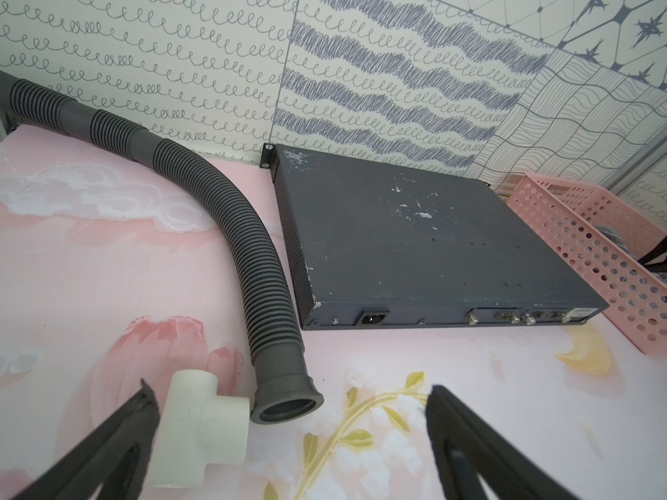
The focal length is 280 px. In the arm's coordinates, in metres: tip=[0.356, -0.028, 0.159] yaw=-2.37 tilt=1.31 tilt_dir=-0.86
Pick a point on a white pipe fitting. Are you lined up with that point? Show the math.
White pipe fitting: pixel (204, 426)
Going straight down, the gripper lands at: (241, 489)
Error right in the picture: about -0.031 m
Error up in the picture: about 0.025 m
Picture right, in the arm's axes = (cos(yaw), sin(yaw)) = (cos(-2.37), sin(-2.37)) = (-0.717, -0.697)
Picture up, in the arm's axes = (-sin(yaw), cos(yaw)) = (0.697, -0.717)
Move = error right * picture right + error up * picture up = -0.031 * (-0.717, -0.697) + 0.025 * (0.697, -0.717) = (0.040, 0.004) m
Target = tip + move = (0.356, -0.028) + (0.040, 0.004) = (0.396, -0.024) m
Distance to move = sqrt(0.040^2 + 0.004^2) = 0.040 m
Lined up (within 0.02 m)? 0.040 >= 0.02, so no
